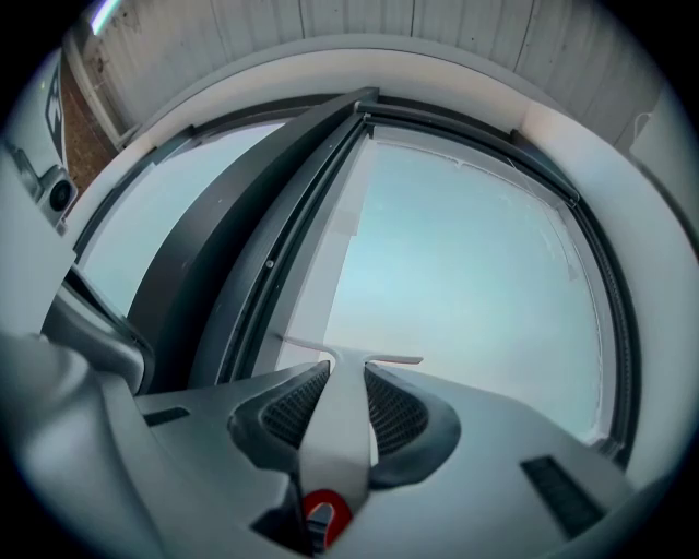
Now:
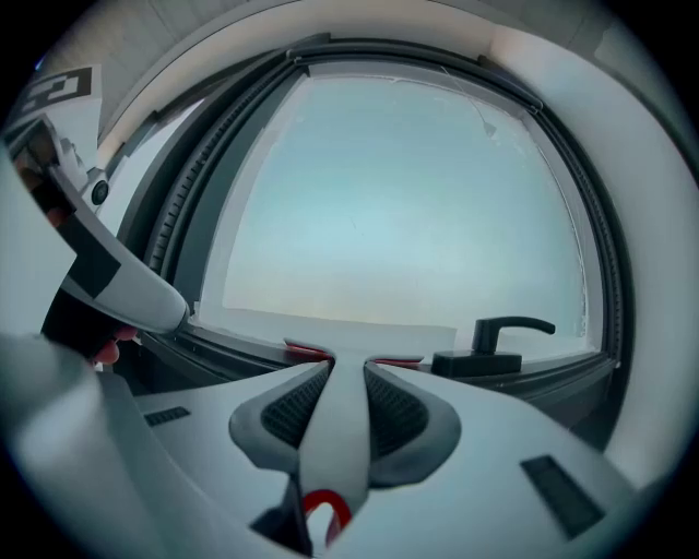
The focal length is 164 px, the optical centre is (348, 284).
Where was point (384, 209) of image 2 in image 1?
[484, 361]
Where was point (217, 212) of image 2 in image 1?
[282, 334]
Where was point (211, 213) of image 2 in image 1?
[276, 341]
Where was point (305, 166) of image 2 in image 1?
[402, 288]
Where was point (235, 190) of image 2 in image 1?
[304, 299]
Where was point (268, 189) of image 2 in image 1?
[356, 314]
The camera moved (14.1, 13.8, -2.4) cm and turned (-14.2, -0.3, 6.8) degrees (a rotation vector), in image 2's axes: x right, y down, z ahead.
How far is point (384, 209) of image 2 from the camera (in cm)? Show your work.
Match in image 1: (484, 361)
Lens distortion: too large to triangulate
Estimated depth ≈ 21.1 cm
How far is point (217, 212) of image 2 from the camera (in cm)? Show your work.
Match in image 1: (282, 334)
Lens distortion: too large to triangulate
Estimated depth ≈ 21.6 cm
